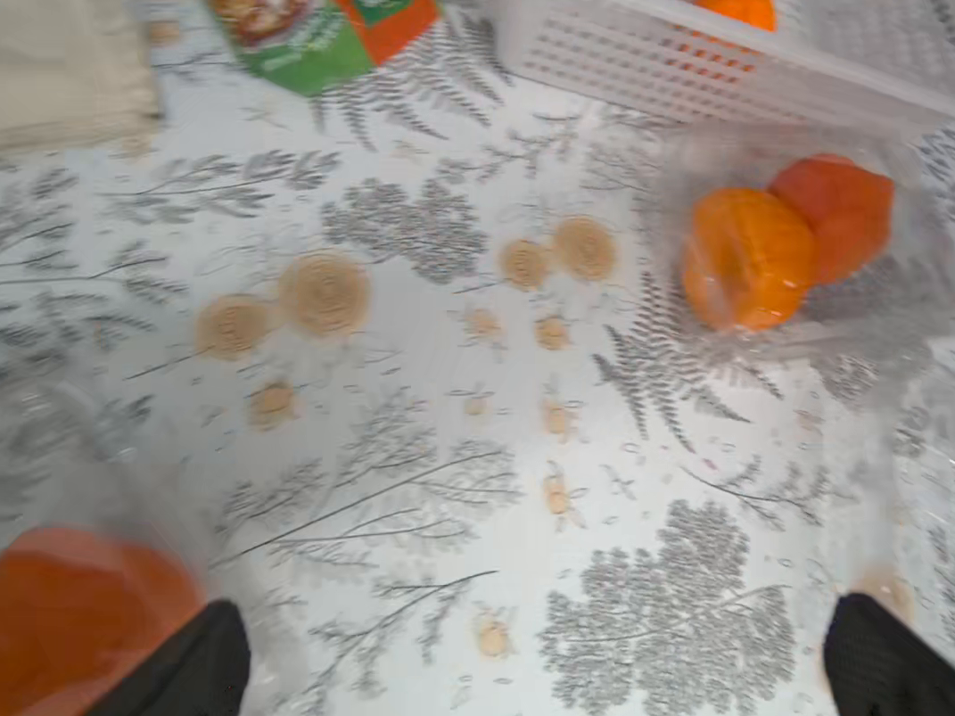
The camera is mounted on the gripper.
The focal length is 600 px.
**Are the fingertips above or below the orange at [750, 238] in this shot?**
In the shot, the fingertips are below the orange at [750, 238].

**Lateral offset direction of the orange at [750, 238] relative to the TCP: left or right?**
I'd say right.

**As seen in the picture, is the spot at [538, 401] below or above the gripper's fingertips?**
In the picture, the spot at [538, 401] is above the gripper's fingertips.

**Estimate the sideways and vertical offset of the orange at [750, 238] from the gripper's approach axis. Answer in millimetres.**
Go 114 millimetres to the right and 34 millimetres down.

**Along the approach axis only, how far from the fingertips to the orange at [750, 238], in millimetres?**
Something like 225 millimetres.

